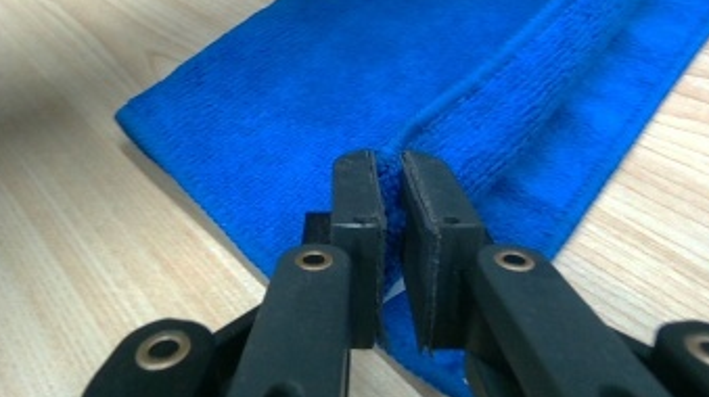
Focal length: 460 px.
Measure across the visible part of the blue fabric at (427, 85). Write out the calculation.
Physical size ~ 21.3 cm
Edge pixels: (123, 108), (684, 66)
Size in pixels = sqrt((684 - 123)**2 + (108 - 66)**2) = 563 px
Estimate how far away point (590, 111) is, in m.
0.160
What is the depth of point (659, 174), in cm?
14.6
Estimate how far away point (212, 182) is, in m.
0.153
